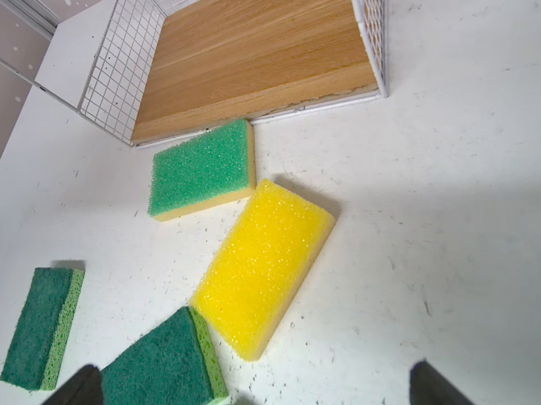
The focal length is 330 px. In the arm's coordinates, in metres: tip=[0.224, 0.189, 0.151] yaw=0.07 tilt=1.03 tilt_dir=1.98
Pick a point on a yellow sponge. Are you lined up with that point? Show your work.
Yellow sponge: pixel (262, 266)
Going straight down, the gripper lands at: (362, 373)
Offset right in the image ≈ -0.059 m
Offset up in the image ≈ 0.068 m
Image right, in the arm's axes = (cos(yaw), sin(yaw)) = (cos(0.07), sin(0.07)) = (0.998, 0.070)
Image up, in the arm's axes = (-sin(yaw), cos(yaw)) = (-0.070, 0.998)
Move = offset right * image right + offset up * image up = -0.059 * (0.998, 0.070) + 0.068 * (-0.070, 0.998) = (-0.064, 0.064) m
Target = tip + move = (0.224, 0.189) + (-0.064, 0.064) = (0.160, 0.253) m
Distance to move = sqrt((-0.064)^2 + 0.064^2) = 0.091 m
Lined up (within 0.02 m)? 0.091 >= 0.02, so no
